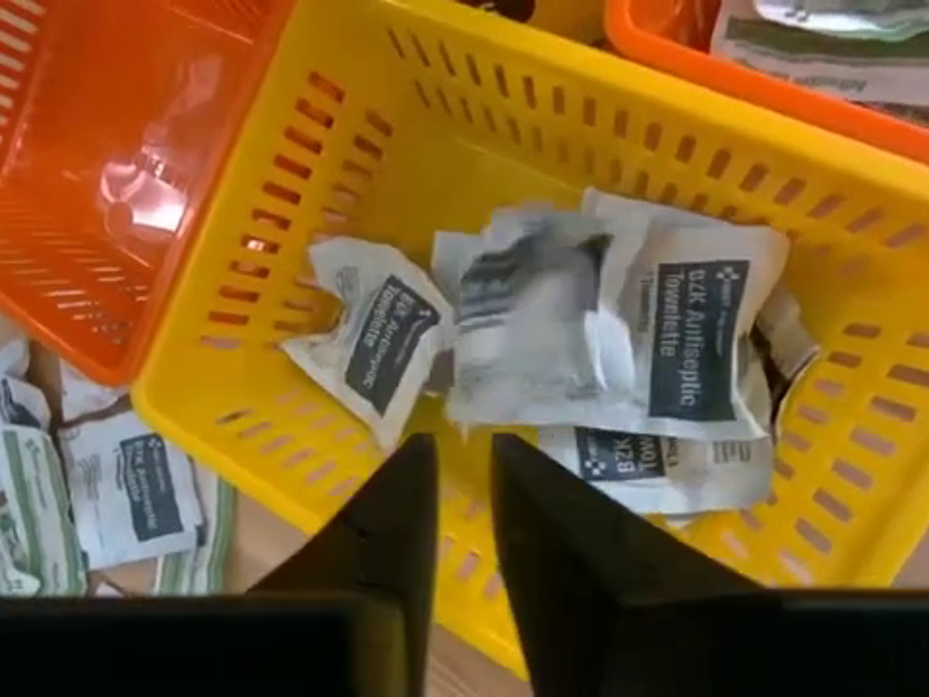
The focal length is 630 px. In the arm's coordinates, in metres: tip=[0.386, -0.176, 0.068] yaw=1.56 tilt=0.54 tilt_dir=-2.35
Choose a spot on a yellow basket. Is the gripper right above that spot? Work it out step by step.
Yellow basket: pixel (864, 483)
Where the gripper would land: (547, 418)
Offset right in the picture ≈ 0.065 m
Offset up in the picture ≈ -0.006 m
Picture right, in the arm's axes = (cos(yaw), sin(yaw)) = (cos(1.56), sin(1.56)) = (0.011, 1.000)
Picture up, in the arm's axes = (-sin(yaw), cos(yaw)) = (-1.000, 0.011)
Move = offset right × picture right + offset up × picture up = 0.065 × (0.011, 1.000) + (-0.006) × (-1.000, 0.011) = (0.007, 0.065) m
Target = tip + move = (0.386, -0.176) + (0.007, 0.065) = (0.393, -0.111) m
Length of the move = √(0.007² + 0.065²) = 0.065 m
Lined up (within 0.02 m)? 0.065 ≥ 0.02, so no
